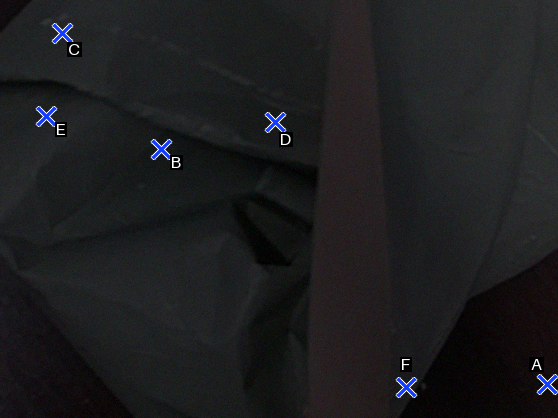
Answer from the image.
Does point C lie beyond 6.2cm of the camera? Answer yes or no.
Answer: yes
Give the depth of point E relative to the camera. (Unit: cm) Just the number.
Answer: 11.8
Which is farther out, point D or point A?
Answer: point A
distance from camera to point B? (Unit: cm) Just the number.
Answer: 12.5
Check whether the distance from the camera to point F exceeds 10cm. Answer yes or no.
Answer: yes
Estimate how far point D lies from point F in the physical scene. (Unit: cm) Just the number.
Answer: 6.8
